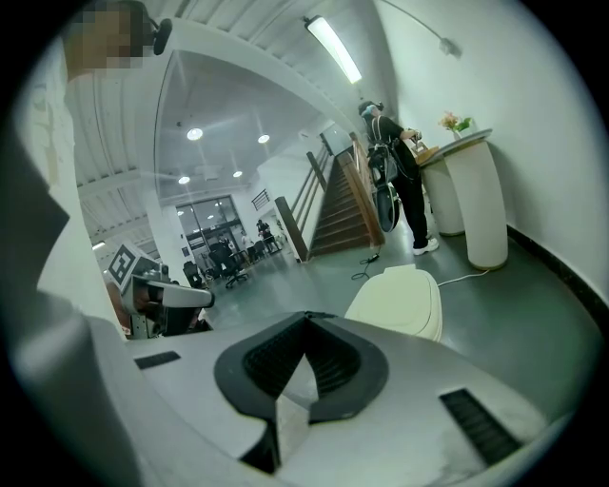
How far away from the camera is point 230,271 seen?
327.5cm

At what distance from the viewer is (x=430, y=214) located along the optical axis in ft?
6.337

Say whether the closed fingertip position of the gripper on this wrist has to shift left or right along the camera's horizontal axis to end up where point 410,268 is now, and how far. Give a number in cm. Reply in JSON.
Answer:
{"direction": "right", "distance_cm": 35.1}

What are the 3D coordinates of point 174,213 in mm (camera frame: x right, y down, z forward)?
(-6703, -1358, 5929)

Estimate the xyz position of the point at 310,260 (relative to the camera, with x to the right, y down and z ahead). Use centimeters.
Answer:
(14.8, 39.9, 273.6)

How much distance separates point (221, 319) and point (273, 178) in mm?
2757

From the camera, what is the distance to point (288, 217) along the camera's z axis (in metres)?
2.746

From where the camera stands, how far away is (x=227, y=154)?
541.7 centimetres

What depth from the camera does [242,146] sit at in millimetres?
5352

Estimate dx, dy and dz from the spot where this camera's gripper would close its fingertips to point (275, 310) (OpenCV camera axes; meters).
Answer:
(-0.289, 0.712, 1.324)

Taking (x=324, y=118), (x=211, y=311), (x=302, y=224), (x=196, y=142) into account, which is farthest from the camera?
(x=324, y=118)

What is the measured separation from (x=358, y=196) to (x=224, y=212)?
776.5cm

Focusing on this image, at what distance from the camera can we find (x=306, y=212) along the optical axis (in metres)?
3.225

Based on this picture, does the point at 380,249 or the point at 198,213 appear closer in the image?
the point at 380,249

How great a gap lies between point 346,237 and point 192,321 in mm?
2445

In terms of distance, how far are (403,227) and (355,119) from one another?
3062 millimetres

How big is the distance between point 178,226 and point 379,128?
8661 millimetres

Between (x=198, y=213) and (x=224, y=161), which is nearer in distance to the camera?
(x=224, y=161)

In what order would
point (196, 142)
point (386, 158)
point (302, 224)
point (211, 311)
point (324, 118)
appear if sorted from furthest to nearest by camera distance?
point (324, 118) > point (196, 142) > point (302, 224) > point (211, 311) > point (386, 158)

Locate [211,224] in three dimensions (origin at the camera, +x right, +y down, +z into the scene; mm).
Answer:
(-5023, -802, 7082)

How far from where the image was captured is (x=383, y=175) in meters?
1.177

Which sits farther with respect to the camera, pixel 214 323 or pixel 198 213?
pixel 198 213

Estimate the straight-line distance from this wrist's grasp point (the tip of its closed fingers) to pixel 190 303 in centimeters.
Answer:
17.7

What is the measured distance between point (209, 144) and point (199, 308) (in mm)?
6608

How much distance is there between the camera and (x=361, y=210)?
1833mm

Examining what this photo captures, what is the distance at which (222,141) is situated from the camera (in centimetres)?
452.8

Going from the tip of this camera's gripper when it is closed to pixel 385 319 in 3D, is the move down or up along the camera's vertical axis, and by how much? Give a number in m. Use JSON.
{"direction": "down", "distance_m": 0.120}
